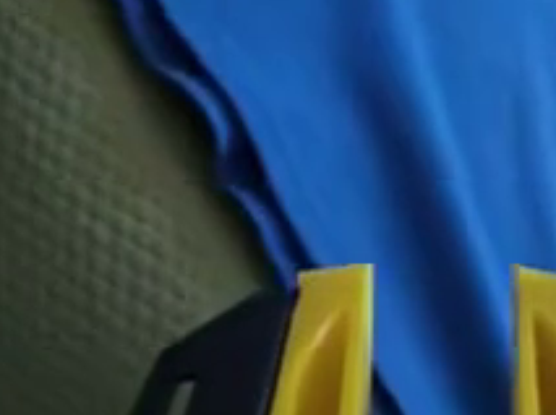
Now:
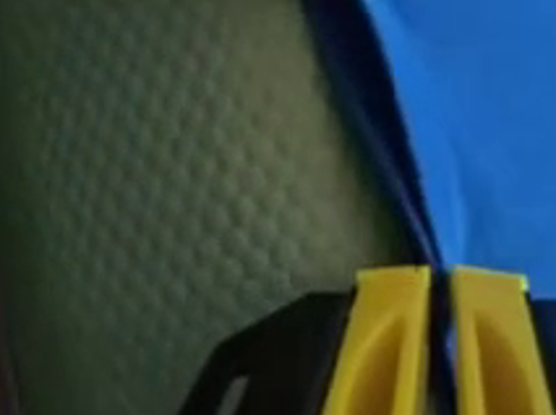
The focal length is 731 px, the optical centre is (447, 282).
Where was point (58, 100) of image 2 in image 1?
out of view
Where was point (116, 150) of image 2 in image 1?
out of view
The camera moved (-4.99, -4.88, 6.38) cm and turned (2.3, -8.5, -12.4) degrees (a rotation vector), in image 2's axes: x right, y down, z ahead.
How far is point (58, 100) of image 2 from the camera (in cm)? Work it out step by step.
Same point in image 1: out of view, so can't triangulate
Depth ≈ 29.6 cm
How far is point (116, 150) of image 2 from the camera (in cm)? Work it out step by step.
Same point in image 1: out of view, so can't triangulate
Depth ≈ 29.2 cm
